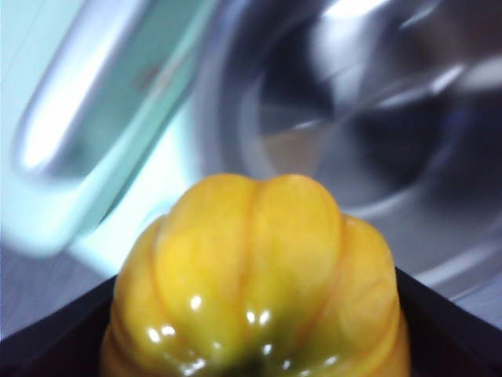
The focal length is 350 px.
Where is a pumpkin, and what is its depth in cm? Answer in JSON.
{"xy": [259, 275], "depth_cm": 7.5}
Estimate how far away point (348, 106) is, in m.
0.210
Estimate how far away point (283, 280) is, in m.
0.075
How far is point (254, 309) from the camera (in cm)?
7.2
